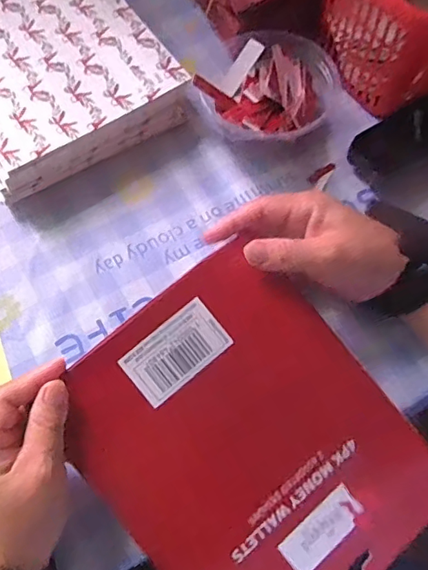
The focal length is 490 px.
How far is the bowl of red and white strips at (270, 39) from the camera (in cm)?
43.8
